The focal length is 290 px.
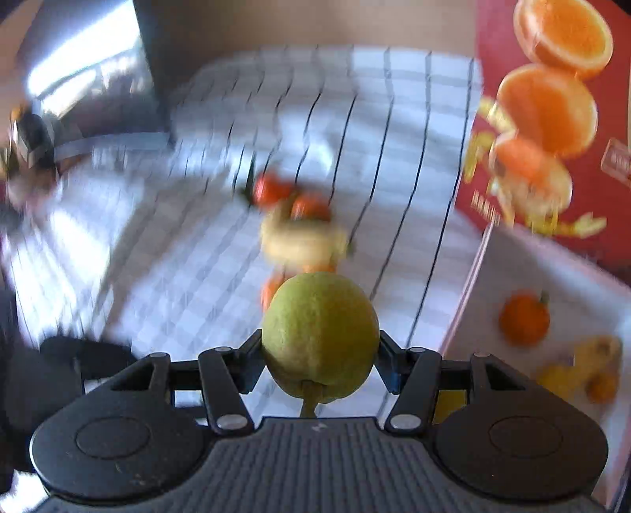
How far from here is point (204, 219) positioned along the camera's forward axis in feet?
1.262

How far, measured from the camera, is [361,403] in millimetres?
223

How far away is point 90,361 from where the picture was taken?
0.564ft

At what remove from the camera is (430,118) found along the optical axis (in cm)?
29.6

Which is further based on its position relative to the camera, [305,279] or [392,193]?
[392,193]

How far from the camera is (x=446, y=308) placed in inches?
10.11

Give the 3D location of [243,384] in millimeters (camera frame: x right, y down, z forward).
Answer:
(-26, 39, 92)

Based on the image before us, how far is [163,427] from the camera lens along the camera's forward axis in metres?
0.050

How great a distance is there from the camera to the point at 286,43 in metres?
0.297

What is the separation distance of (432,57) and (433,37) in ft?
0.080

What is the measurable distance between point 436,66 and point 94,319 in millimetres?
522

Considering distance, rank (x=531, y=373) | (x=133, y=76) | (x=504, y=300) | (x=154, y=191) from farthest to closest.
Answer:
(x=154, y=191), (x=133, y=76), (x=504, y=300), (x=531, y=373)

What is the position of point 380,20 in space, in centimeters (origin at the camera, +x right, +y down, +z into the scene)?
(6.6, -26.8, 22.8)

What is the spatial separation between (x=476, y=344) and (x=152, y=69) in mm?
456

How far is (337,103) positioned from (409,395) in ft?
1.177

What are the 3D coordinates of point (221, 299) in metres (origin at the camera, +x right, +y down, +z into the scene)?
(-0.106, 0.033, 0.306)

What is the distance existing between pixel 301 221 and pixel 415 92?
0.656 feet

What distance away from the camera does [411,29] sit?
8.76 inches

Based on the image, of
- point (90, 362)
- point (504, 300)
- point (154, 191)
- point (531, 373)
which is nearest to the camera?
point (90, 362)

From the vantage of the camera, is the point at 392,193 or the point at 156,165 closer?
the point at 392,193

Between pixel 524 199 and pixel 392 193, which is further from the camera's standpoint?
pixel 392 193

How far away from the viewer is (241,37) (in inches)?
12.08

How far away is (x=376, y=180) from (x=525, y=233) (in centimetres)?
17.9
